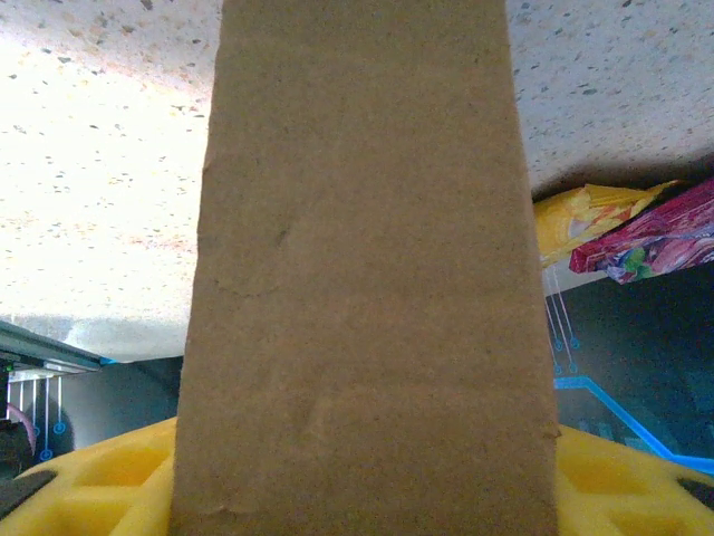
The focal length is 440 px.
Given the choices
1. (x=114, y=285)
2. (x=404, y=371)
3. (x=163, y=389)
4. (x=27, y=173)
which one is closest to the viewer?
(x=404, y=371)

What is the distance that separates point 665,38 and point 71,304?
0.373 m

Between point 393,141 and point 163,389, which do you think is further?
point 163,389

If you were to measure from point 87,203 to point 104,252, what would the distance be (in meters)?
0.063

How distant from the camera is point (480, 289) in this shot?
0.060 metres

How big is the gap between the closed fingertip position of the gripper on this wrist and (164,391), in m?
0.799

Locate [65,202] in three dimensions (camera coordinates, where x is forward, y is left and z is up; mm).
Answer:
(175, 119, 26)

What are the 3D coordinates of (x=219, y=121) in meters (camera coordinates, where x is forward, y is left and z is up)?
(0.065, 0.021, 0.022)

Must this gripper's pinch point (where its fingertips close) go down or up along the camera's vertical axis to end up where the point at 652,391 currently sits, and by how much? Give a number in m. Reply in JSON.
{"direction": "down", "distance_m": 0.133}

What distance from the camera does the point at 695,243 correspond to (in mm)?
277

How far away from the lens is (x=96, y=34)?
0.101 metres

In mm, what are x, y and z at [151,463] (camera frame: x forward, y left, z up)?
(70, 34, -32)

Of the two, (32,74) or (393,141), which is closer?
(393,141)

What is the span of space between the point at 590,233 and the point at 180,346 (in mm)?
562

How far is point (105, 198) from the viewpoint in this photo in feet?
0.578

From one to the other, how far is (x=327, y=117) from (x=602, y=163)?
207 millimetres

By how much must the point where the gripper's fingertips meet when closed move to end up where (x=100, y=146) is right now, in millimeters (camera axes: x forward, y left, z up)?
(50, 86, 74)

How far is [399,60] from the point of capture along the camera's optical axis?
67mm

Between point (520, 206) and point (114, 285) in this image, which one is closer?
point (520, 206)

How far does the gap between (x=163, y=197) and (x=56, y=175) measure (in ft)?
0.128

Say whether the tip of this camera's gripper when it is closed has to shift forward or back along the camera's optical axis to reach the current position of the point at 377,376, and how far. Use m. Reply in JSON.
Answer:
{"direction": "back", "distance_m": 0.035}

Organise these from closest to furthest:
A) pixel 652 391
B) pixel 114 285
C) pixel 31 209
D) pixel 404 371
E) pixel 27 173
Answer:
pixel 404 371 → pixel 27 173 → pixel 31 209 → pixel 114 285 → pixel 652 391

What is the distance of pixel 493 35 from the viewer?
6.7 cm

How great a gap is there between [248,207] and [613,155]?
0.705 ft

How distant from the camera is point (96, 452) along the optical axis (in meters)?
0.068

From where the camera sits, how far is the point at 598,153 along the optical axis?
0.210 m

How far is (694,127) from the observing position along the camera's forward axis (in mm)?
199
